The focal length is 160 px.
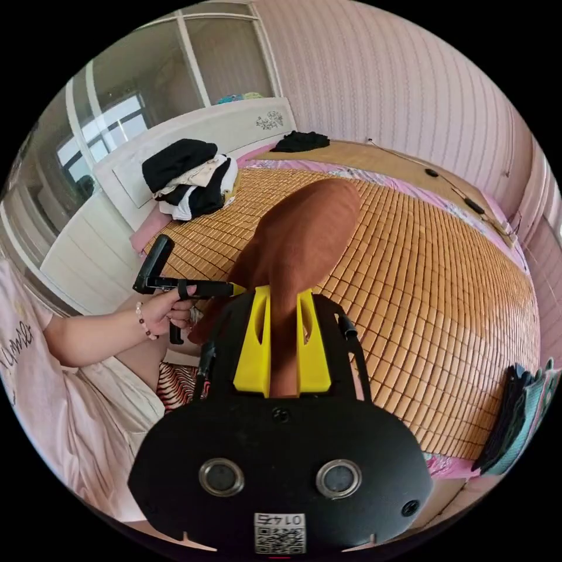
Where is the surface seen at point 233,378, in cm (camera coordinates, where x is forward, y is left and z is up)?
(6.1, 2.1, -3.7)

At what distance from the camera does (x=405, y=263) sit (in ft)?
1.205

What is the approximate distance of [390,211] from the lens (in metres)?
0.483

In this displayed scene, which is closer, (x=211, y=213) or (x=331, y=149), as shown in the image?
(x=211, y=213)

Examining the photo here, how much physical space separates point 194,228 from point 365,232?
64.0 cm

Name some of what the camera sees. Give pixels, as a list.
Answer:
- white headboard (222, 124)
- bamboo mat (434, 293)
- brown jeans (305, 240)

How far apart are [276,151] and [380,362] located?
153.6 centimetres

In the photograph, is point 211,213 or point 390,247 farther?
point 211,213

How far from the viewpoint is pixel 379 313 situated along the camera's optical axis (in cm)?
31.4

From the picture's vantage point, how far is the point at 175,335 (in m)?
0.267

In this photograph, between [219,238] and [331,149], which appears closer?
[219,238]

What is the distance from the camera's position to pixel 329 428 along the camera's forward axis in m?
0.040

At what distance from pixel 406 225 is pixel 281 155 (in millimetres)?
1065

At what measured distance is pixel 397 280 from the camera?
0.345 meters

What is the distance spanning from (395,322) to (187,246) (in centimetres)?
67.2

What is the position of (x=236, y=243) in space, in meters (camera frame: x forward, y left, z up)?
(0.491, 0.147, 0.140)

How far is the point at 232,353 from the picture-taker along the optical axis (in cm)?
7.1

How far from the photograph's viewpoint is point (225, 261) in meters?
0.457
